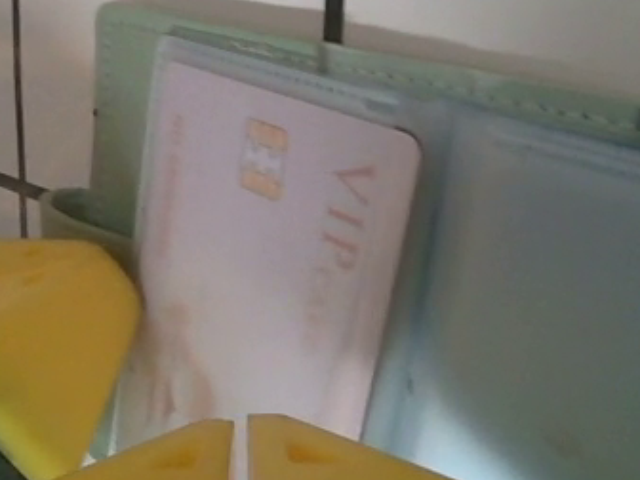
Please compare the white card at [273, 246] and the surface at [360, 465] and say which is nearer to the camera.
surface at [360, 465]
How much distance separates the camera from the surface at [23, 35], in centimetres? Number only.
17.2
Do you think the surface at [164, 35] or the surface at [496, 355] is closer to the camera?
surface at [496, 355]
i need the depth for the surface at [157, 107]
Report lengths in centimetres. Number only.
13.0
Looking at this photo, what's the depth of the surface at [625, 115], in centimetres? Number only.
9.0
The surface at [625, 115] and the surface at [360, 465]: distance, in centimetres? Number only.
4.9
